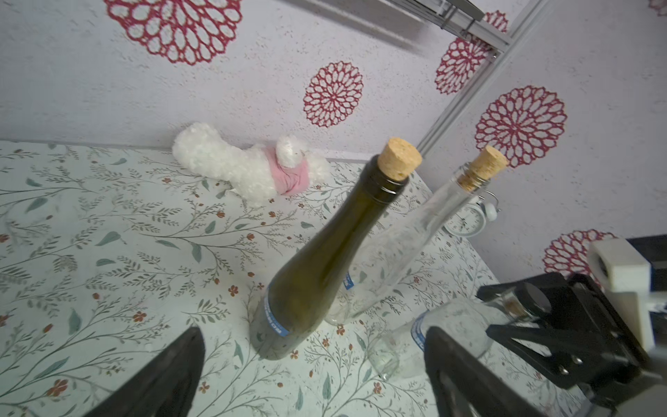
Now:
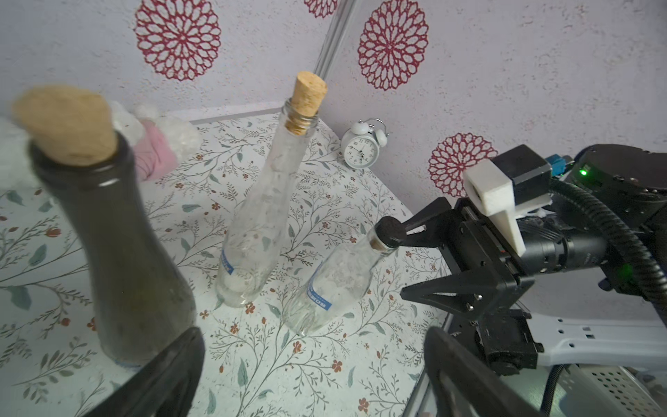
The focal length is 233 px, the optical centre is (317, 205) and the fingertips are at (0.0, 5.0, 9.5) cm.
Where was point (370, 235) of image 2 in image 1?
[507, 296]
